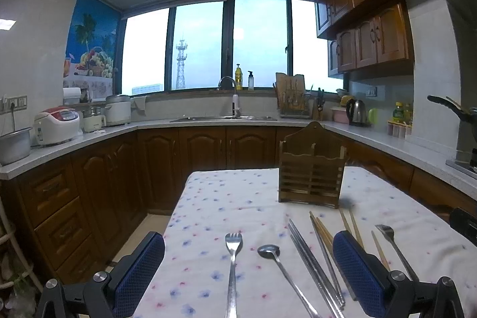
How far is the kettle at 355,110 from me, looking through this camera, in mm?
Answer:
about 1446 mm
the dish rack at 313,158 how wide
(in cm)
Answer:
about 14.3 cm
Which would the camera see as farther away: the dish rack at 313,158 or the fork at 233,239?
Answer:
the dish rack
